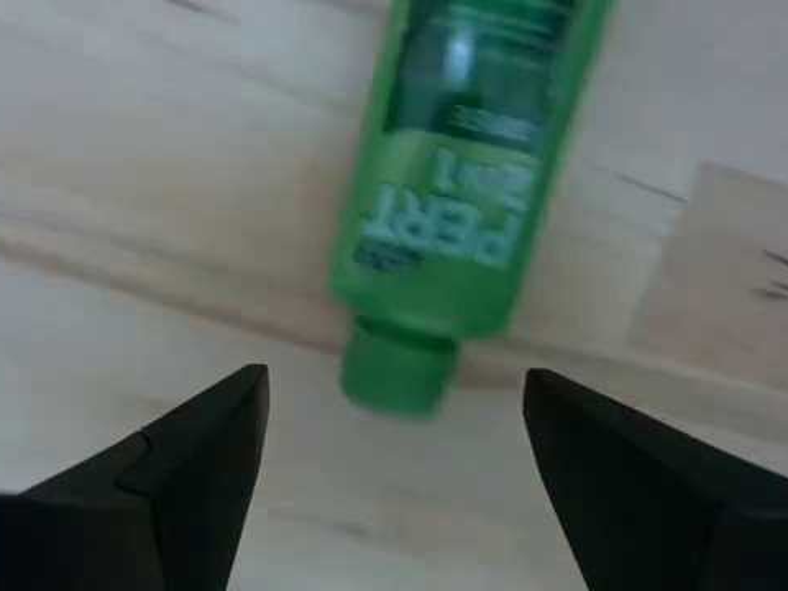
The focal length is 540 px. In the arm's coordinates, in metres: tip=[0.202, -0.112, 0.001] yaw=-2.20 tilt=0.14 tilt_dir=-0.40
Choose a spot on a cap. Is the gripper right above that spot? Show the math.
Cap: at (399, 361)
Spot straight below the gripper: (399, 388)
Error right in the image ≈ -0.001 m
Error up in the image ≈ 0.008 m
Image right, in the arm's axes = (cos(yaw), sin(yaw)) = (cos(-2.20), sin(-2.20)) = (-0.589, -0.808)
Image up, in the arm's axes = (-sin(yaw), cos(yaw)) = (0.808, -0.589)
Move = error right * image right + error up * image up = -0.001 * (-0.589, -0.808) + 0.008 * (0.808, -0.589) = (0.007, -0.004) m
New position = tip + move = (0.202, -0.112) + (0.007, -0.004) = (0.209, -0.116) m
Distance to move = sqrt(0.007^2 + (-0.004)^2) = 0.008 m
Lined up (within 0.02 m)? 0.008 < 0.02, so yes
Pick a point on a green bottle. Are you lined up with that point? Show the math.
Green bottle: at (486, 58)
Spot straight below the gripper: (399, 388)
Error right in the image ≈ 0.011 m
Error up in the image ≈ 0.061 m
Image right, in the arm's axes = (cos(yaw), sin(yaw)) = (cos(-2.20), sin(-2.20)) = (-0.589, -0.808)
Image up, in the arm's axes = (-sin(yaw), cos(yaw)) = (0.808, -0.589)
Move = error right * image right + error up * image up = 0.011 * (-0.589, -0.808) + 0.061 * (0.808, -0.589) = (0.043, -0.045) m
New position = tip + move = (0.202, -0.112) + (0.043, -0.045) = (0.245, -0.157) m
Distance to move = sqrt(0.043^2 + (-0.045)^2) = 0.062 m
Lined up (within 0.02 m)? 0.062 >= 0.02, so no
